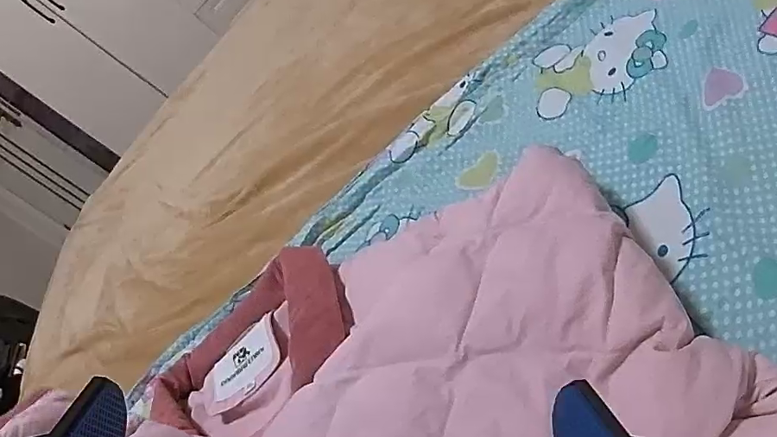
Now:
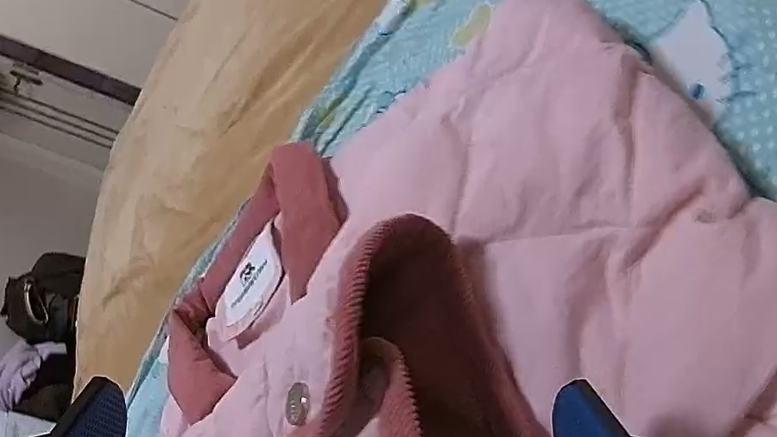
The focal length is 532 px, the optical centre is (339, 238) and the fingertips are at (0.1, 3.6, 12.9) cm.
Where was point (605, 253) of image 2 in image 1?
[583, 369]
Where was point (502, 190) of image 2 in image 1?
[509, 315]
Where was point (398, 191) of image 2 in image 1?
[417, 306]
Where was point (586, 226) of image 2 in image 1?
[571, 349]
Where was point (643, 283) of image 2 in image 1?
[610, 391]
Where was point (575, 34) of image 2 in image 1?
[578, 200]
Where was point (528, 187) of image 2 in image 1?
[529, 315]
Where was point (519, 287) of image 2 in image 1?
[514, 390]
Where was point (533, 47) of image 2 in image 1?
[544, 205]
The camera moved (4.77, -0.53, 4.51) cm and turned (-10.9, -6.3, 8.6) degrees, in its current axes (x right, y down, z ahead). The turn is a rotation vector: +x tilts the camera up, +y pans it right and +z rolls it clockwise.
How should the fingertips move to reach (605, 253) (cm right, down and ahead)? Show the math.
In image 1: (583, 369)
Lens distortion: too large to triangulate
Depth ~ 15.3 cm
Right of the camera ~ 8.4 cm
Down from the camera ~ 0.5 cm
Offset = (right, down, depth) - fingertips = (8.4, 0.5, 15.3) - (0.1, 3.6, 12.9) = (8.3, -3.1, 2.4) cm
Is that point where the fingertips would close? no
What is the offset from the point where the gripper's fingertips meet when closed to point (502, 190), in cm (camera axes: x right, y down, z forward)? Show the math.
In image 1: (509, 315)
Lens distortion: small
With the camera's turn undone = (509, 315) rotated by (10.9, 6.3, -8.6) degrees = (577, 183)
Shift in x = 577 - 502 = 75 px
Pixels from centre = 577 - 339 = 238 px
Depth = (focal length * move right - pixels from centre * move ahead) / shift = (532 * 4.77 - 238 * 4.51) / 75 = (2537.64 - 1073.38) / 75 = 1464.26 / 75 = 19.5 cm
Right of the camera ~ 6.2 cm
Down from the camera ~ -1.8 cm
Offset = (right, down, depth) - fingertips = (6.2, -1.8, 19.5) - (0.1, 3.6, 12.9) = (6.1, -5.4, 6.6) cm
Is that point where the fingertips would close? no
